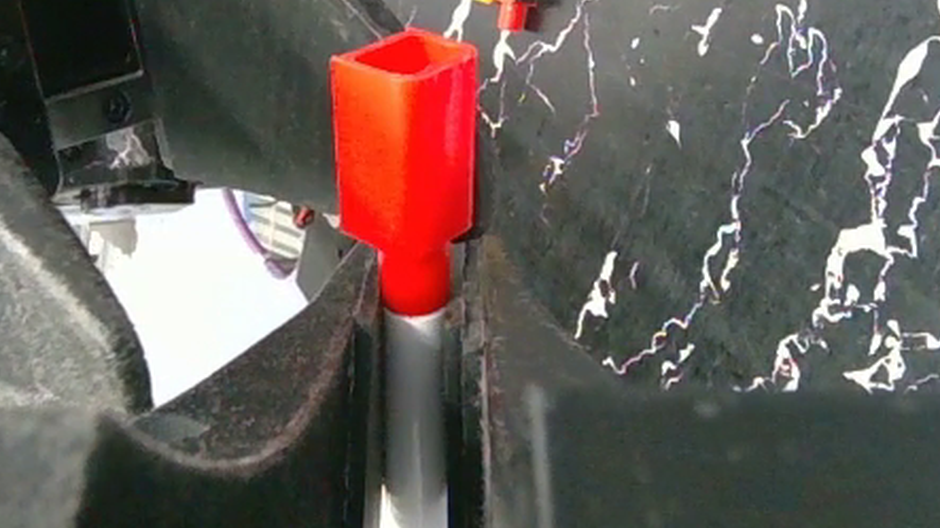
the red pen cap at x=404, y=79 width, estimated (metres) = 0.016
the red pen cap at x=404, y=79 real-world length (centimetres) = 3.3
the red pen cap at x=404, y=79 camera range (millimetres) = 98
